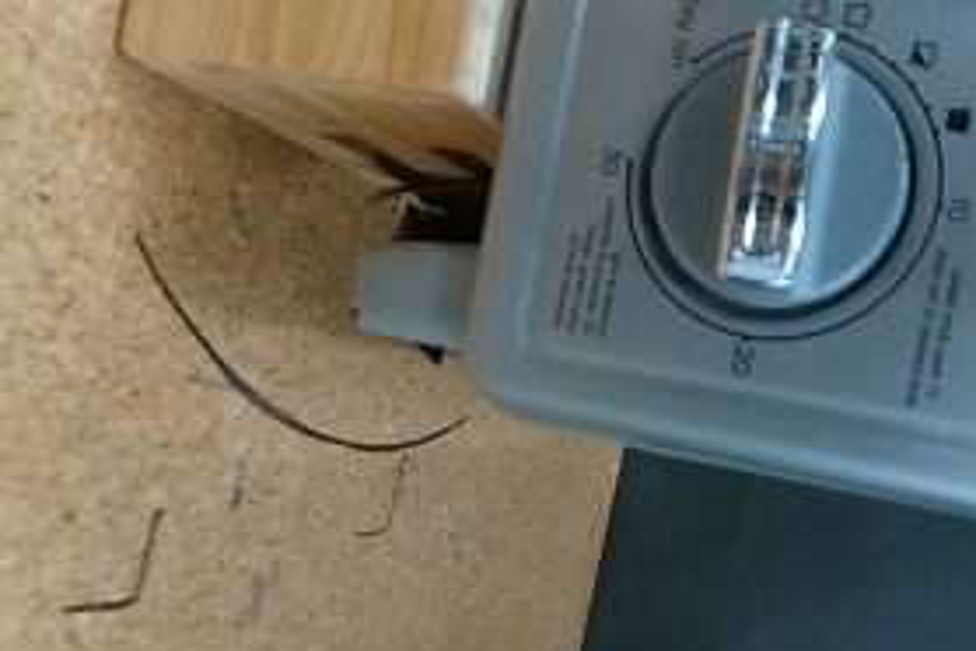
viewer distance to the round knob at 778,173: 132 millimetres
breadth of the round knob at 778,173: 35 millimetres
